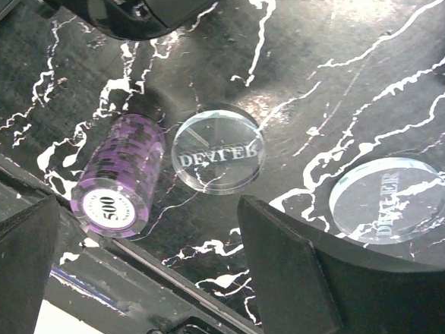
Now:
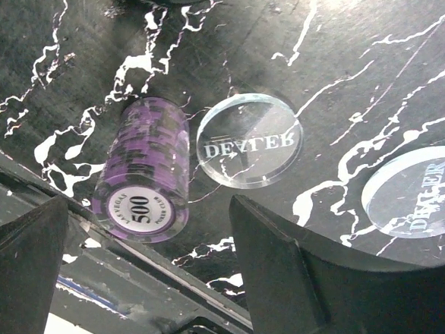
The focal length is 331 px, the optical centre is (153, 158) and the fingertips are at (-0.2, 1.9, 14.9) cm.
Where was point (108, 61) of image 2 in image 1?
[93, 84]
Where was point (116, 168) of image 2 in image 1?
[89, 174]
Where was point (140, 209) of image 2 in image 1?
[109, 208]
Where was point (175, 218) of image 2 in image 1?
[137, 216]
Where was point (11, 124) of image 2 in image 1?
[18, 137]
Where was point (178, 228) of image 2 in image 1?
[141, 225]
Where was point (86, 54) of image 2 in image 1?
[76, 78]
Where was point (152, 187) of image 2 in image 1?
[115, 189]
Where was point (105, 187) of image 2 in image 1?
[79, 188]
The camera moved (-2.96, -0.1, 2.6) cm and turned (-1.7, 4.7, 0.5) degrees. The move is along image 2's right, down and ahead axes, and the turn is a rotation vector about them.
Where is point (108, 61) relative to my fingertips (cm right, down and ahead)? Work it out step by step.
In image 1: (93, 84)
Lens distortion: small
With the camera's turn undone = (93, 84) rotated by (1.7, -4.7, -0.5) degrees = (63, 73)
Disparity in x = 63 - 108 = -45 px
Pixels from centre = 63 - 153 = -90 px
Depth = (focal length * move right - pixels from centre * move ahead) / disparity = (331 * (-2.96) - (-90) * 2.6) / (-45) = (-979.76 - (-234)) / (-45) = -745.76 / (-45) = 16.6 cm
Right of the camera = (x - centre x) * depth / focal length = (108 - 153) * 16.6 / 331 = -2.3 cm
Down from the camera = (y - centre y) * depth / focal length = (61 - 158) * 16.6 / 331 = -4.9 cm
From the fingertips = (right, down, depth) - fingertips = (-2.3, -4.9, 16.6) - (-0.2, 1.9, 14.9) = (-2.1, -6.8, 1.7) cm
Between the fingers? no
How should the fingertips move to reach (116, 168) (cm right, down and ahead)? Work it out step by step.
In image 1: (89, 174)
Lens distortion: small
With the camera's turn undone = (89, 174) rotated by (1.7, -4.7, -0.5) degrees = (60, 165)
Disparity in x = 60 - 116 = -56 px
Pixels from centre = 60 - 153 = -93 px
Depth = (focal length * move right - pixels from centre * move ahead) / disparity = (331 * (-2.96) - (-93) * 2.6) / (-56) = (-979.76 - (-241.8)) / (-56) = -737.96 / (-56) = 13.2 cm
Right of the camera = (x - centre x) * depth / focal length = (116 - 153) * 13.2 / 331 = -1.5 cm
Down from the camera = (y - centre y) * depth / focal length = (168 - 158) * 13.2 / 331 = 0.4 cm
From the fingertips = (right, down, depth) - fingertips = (-1.5, 0.4, 13.2) - (-0.2, 1.9, 14.9) = (-1.3, -1.5, -1.7) cm
Between the fingers? no
